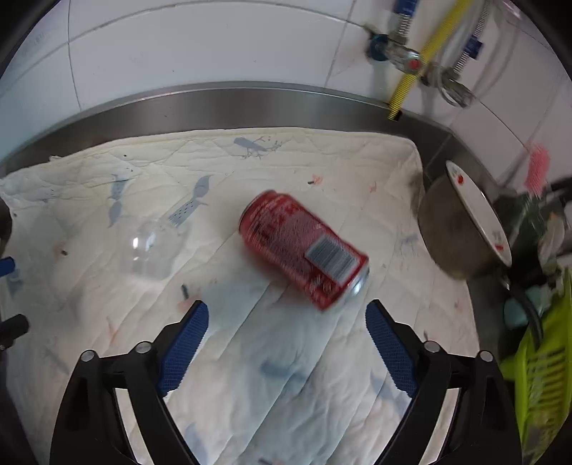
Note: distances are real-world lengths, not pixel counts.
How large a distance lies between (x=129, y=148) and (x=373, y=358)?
14.07 inches

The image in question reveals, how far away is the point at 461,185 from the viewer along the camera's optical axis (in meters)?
0.277

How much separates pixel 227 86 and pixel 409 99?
0.290 m

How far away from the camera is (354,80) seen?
23.3 centimetres

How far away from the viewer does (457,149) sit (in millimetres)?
320

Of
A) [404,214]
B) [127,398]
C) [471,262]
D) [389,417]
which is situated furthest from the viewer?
[404,214]

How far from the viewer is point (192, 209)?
0.234 meters

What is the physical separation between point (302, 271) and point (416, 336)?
101 mm

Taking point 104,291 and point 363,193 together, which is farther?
point 363,193

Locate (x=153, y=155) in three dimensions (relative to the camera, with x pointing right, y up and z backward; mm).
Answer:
(-163, 108, -222)

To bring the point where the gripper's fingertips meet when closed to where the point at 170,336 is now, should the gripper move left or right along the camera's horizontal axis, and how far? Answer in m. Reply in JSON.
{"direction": "left", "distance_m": 0.049}

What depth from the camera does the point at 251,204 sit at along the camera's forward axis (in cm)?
18.4

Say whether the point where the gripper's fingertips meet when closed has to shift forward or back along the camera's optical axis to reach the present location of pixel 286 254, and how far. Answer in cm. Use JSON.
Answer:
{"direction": "forward", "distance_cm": 3.8}

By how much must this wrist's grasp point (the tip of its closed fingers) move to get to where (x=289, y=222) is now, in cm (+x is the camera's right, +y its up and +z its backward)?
(0.2, 5.3, -4.2)

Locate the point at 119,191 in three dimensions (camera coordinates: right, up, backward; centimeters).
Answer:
(-21.7, 6.8, -22.2)

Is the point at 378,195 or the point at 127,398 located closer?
the point at 127,398

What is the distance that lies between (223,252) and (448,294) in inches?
11.99

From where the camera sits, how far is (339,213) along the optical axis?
275 millimetres

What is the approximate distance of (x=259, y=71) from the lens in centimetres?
20.1

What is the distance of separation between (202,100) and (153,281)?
0.200m

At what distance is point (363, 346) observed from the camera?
0.192 m

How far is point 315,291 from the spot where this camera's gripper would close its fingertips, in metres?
0.040

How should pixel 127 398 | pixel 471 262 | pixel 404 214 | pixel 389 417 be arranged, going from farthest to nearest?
pixel 404 214
pixel 471 262
pixel 389 417
pixel 127 398

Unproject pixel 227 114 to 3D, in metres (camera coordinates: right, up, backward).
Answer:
(-0.067, 0.151, -0.220)

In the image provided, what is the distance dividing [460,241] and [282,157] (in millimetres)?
270

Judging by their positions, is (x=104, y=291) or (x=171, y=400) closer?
(x=171, y=400)

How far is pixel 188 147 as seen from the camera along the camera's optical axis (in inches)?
9.21
